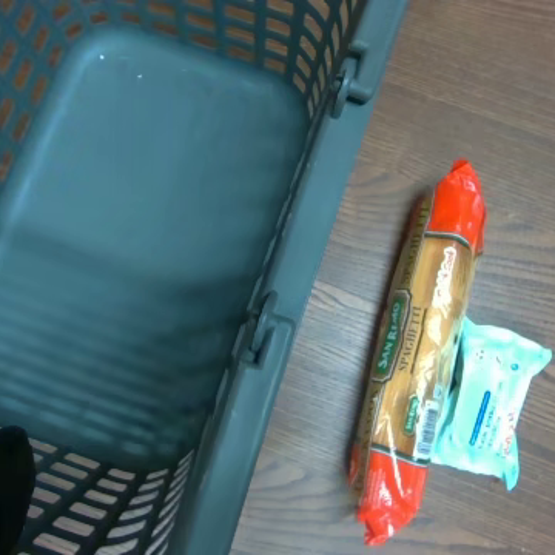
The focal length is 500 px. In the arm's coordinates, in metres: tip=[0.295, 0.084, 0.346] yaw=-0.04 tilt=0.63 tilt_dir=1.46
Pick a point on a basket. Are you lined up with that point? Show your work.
Basket: pixel (76, 159)
Going straight down, the gripper lands at: (267, 386)
Offset right in the image ≈ -0.172 m
Offset up in the image ≈ 0.195 m
Image right, in the arm's axes = (cos(yaw), sin(yaw)) = (cos(-0.04), sin(-0.04)) = (0.999, -0.040)
Image up, in the arm's axes = (-sin(yaw), cos(yaw)) = (0.040, 0.999)
Move = offset right × image right + offset up × image up = -0.172 × (0.999, -0.040) + 0.195 × (0.040, 0.999) = (-0.164, 0.202) m
New position = tip + move = (0.295, 0.084) + (-0.164, 0.202) = (0.131, 0.286) m
Length of the move = √((-0.164)² + 0.202²) = 0.260 m
Lined up (within 0.02 m)? 0.260 ≥ 0.02, so no
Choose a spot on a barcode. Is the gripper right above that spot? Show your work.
Barcode: pixel (432, 409)
Going straight down, the gripper lands at: (267, 386)
Offset right in the image ≈ 0.129 m
Offset up in the image ≈ -0.016 m
Image right, in the arm's axes = (cos(yaw), sin(yaw)) = (cos(-0.04), sin(-0.04)) = (0.999, -0.040)
Image up, in the arm's axes = (-sin(yaw), cos(yaw)) = (0.040, 0.999)
Move = offset right × image right + offset up × image up = 0.129 × (0.999, -0.040) + (-0.016) × (0.040, 0.999) = (0.128, -0.021) m
New position = tip + move = (0.295, 0.084) + (0.128, -0.021) = (0.423, 0.063) m
Length of the move = √(0.128² + (-0.021)²) = 0.130 m
Lined up (within 0.02 m)? 0.130 ≥ 0.02, so no
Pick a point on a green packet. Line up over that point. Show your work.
Green packet: pixel (500, 359)
Going straight down, the gripper lands at: (267, 386)
Offset right in the image ≈ 0.197 m
Offset up in the image ≈ 0.024 m
Image right, in the arm's axes = (cos(yaw), sin(yaw)) = (cos(-0.04), sin(-0.04)) = (0.999, -0.040)
Image up, in the arm's axes = (-sin(yaw), cos(yaw)) = (0.040, 0.999)
Move = offset right × image right + offset up × image up = 0.197 × (0.999, -0.040) + 0.024 × (0.040, 0.999) = (0.198, 0.016) m
New position = tip + move = (0.295, 0.084) + (0.198, 0.016) = (0.493, 0.100) m
Length of the move = √(0.198² + 0.016²) = 0.199 m
Already lined up (within 0.02 m)? 0.199 ≥ 0.02, so no
